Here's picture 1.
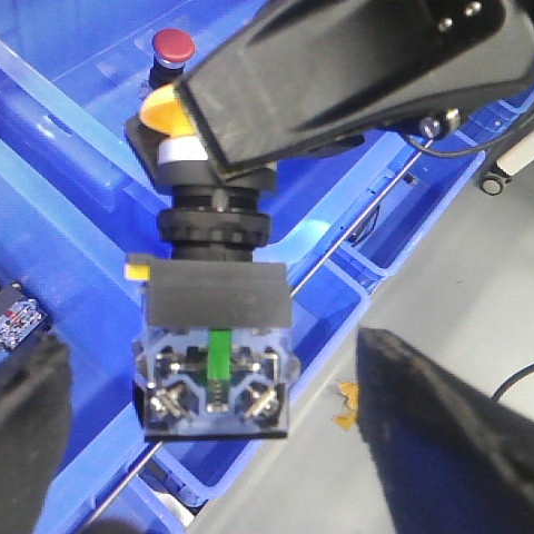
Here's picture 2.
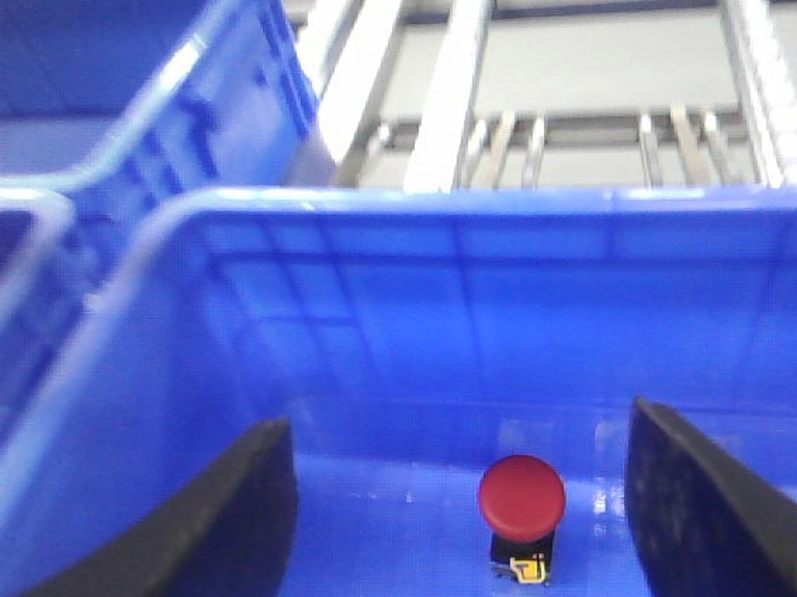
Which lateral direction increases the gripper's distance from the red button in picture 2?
left
